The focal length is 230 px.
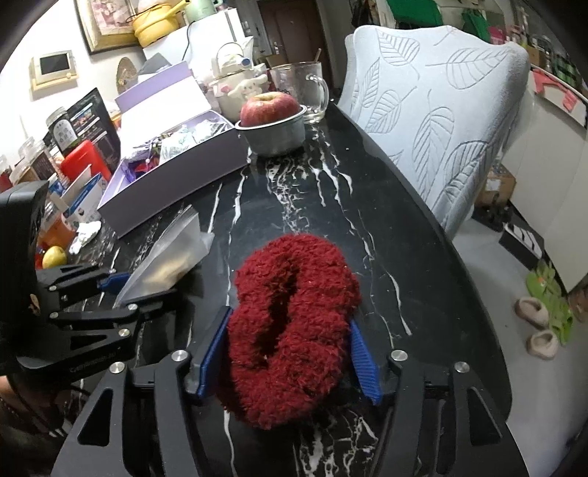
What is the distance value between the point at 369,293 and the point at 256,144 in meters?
0.220

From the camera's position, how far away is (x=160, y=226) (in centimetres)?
25.0

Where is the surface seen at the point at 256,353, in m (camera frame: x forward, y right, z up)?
(0.090, -0.014, -0.044)

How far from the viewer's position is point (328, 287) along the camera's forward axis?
4.00 inches

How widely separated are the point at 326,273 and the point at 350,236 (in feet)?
0.265

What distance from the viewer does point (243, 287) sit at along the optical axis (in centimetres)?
11.1

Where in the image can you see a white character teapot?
(238, 90)

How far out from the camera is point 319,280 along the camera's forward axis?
105mm

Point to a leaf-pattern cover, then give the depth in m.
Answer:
(441, 110), 0.229 m

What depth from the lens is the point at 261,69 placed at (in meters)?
0.477

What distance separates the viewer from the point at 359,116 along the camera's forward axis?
44.5cm

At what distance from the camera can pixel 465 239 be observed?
962mm

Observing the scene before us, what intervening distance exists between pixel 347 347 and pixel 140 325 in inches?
5.05

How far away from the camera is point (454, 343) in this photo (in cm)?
10.7

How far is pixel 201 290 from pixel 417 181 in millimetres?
338

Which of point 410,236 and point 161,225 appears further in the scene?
point 161,225

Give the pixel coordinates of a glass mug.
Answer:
(305, 88)

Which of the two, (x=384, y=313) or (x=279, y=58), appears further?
(x=279, y=58)

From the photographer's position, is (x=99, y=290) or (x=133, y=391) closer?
(x=133, y=391)

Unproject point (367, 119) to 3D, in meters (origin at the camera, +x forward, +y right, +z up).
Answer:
(0.416, 0.172, 0.287)

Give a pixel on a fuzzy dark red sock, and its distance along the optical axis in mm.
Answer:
(290,323), 97 mm
